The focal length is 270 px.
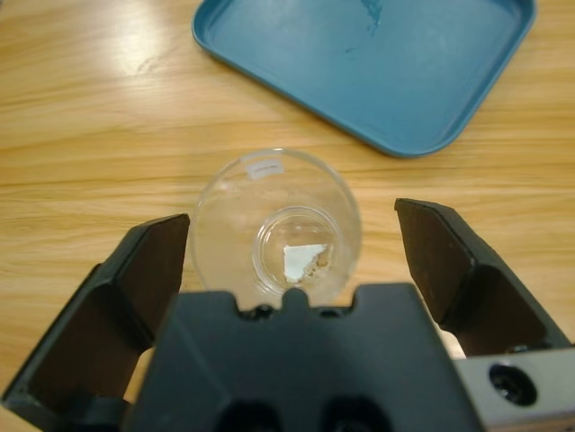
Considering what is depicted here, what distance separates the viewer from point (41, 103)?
0.903 ft

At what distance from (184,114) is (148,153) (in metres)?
0.045

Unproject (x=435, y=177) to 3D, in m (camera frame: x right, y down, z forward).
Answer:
(0.101, -0.026, 0.182)

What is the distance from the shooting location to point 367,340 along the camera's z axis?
0.151 feet

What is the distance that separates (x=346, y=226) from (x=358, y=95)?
10.0cm

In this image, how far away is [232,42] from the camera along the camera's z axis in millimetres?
240

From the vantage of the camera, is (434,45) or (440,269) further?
(434,45)

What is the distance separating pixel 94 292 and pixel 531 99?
0.874 feet

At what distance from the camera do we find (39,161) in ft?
0.844

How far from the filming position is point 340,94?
20.9cm

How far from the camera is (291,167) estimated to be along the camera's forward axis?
203 millimetres

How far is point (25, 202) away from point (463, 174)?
36.8 cm

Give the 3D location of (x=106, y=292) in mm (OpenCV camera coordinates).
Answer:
(-48, 20, 71)

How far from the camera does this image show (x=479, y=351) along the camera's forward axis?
7.4cm

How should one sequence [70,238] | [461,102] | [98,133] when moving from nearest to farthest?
[461,102] → [70,238] → [98,133]

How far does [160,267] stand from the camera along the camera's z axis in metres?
0.094

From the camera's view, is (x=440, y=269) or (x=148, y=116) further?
(x=148, y=116)
